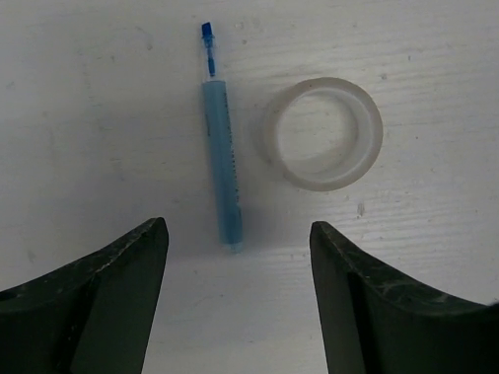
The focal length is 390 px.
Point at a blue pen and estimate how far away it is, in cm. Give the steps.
Position in the image: (215, 95)
Endpoints: (206, 23), (233, 251)
Size in the image = sqrt((233 - 206)**2 + (251 - 23)**2) = 230 px
Actual size ~ 10.8 cm
Distance = focal length * actual size / size in the image = 390 * 10.8 / 230 = 18.3 cm
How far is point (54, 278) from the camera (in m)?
0.089
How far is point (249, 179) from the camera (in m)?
0.188
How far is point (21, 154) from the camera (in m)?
0.184
